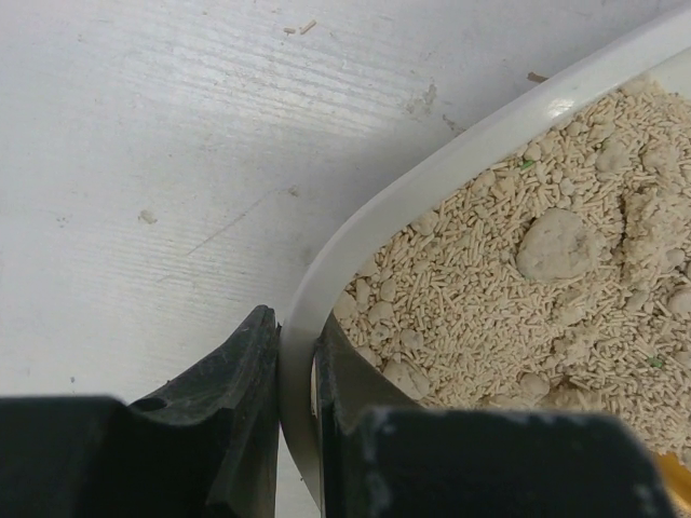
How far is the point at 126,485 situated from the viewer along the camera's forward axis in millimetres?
38

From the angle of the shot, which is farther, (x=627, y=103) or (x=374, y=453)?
(x=627, y=103)

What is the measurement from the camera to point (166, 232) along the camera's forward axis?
0.220 metres

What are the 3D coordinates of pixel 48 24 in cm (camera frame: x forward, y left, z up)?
(19.3, 12.9, 10.2)

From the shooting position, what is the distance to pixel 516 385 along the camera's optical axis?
0.223m

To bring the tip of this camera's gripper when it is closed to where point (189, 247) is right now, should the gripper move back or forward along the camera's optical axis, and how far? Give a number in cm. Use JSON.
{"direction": "forward", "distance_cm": 7.4}

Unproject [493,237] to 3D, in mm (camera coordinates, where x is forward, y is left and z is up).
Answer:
(203, -63, 9)

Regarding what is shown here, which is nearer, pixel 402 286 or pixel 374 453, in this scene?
pixel 374 453

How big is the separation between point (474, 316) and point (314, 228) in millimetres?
84

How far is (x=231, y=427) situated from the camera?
6.6 cm

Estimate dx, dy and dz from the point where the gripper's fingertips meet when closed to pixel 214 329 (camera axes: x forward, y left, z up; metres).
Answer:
(0.086, 0.052, -0.017)

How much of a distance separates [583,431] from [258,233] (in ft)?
0.659

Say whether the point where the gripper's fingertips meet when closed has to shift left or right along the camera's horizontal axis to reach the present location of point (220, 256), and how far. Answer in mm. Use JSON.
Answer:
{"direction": "left", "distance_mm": 46}

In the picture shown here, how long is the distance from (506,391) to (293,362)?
5.65 inches

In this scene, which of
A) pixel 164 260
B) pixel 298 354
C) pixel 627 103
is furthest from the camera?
pixel 164 260

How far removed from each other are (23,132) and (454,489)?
24.2 cm

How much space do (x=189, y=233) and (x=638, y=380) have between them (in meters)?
0.231

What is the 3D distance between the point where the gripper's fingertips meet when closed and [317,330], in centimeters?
3.5

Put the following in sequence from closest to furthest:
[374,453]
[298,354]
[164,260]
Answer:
[374,453] < [298,354] < [164,260]

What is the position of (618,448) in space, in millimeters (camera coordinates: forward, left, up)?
(34, -19, -13)

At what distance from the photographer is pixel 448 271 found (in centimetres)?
20.5

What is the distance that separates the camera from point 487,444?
0.109 ft

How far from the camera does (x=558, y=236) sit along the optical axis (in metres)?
0.205

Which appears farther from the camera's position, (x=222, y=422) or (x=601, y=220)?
(x=601, y=220)

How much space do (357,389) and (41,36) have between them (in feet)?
0.694

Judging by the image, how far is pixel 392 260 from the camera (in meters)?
0.202

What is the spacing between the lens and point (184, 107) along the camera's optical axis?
0.679 ft
